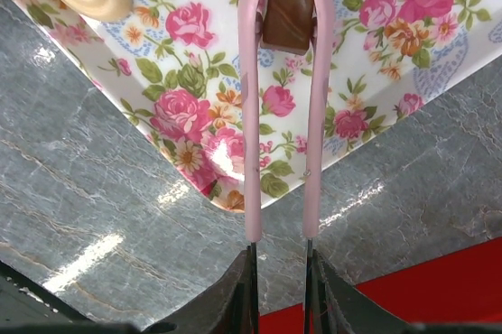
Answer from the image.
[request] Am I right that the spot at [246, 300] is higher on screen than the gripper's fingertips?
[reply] No.
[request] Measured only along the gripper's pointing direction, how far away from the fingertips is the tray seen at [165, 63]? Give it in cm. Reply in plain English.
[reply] The axial distance from the jaws to the tray seen at [165, 63] is 7.1 cm.
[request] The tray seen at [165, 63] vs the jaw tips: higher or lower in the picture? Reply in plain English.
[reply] The tray seen at [165, 63] is higher in the picture.
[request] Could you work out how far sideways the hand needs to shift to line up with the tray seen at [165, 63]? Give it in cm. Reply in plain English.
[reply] Seen from the wrist camera, the tray seen at [165, 63] is offset from the fingertips by 5.2 cm to the left.
